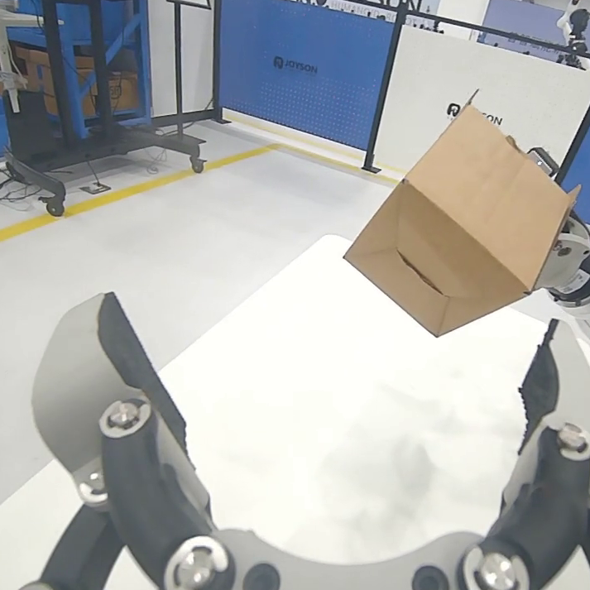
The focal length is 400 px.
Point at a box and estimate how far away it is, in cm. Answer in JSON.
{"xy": [462, 239], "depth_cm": 18.2}
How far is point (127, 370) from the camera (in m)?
0.087
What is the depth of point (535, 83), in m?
2.562
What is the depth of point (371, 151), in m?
3.236
